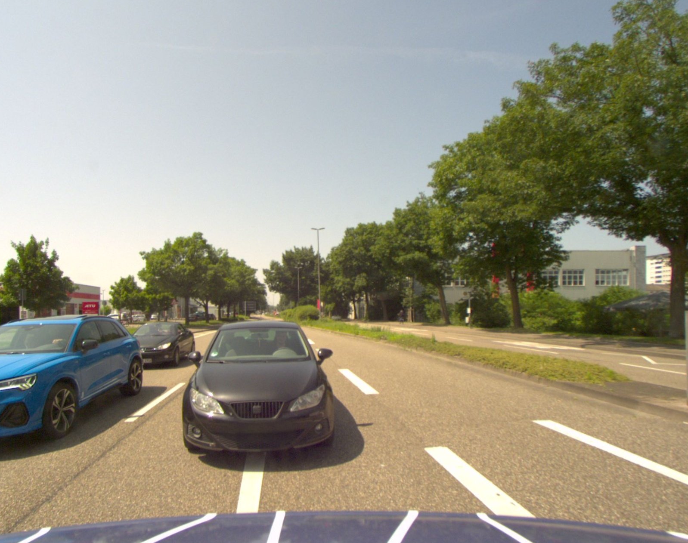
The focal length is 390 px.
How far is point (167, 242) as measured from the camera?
4020 centimetres

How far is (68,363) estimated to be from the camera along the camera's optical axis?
4.85m

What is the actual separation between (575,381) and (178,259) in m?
44.6

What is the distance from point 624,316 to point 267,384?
96.8 feet

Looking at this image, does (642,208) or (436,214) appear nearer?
(642,208)

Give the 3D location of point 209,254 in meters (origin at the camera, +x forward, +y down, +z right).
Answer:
(42.71, -1.88, -15.35)

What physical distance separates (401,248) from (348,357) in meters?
34.9

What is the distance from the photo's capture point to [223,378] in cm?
429

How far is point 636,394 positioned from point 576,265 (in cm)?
8044

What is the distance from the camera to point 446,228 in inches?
1148

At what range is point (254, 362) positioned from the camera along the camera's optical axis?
6355 mm

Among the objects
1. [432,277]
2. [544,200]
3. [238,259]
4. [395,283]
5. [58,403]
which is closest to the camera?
[58,403]

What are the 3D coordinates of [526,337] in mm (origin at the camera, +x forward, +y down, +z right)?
(25860, 4148, 10837)

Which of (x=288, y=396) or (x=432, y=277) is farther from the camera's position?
(x=432, y=277)

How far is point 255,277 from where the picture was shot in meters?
64.0

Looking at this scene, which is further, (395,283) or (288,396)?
(395,283)

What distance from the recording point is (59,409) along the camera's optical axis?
4.45 meters

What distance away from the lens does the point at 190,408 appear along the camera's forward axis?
370cm

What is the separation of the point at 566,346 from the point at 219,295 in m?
44.2

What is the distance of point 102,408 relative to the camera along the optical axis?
21.0 ft

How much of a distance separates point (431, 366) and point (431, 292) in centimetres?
5670

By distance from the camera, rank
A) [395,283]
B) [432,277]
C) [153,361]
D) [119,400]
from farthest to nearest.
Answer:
1. [395,283]
2. [432,277]
3. [153,361]
4. [119,400]

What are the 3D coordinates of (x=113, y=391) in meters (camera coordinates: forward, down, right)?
(5.99, 2.03, -3.97)
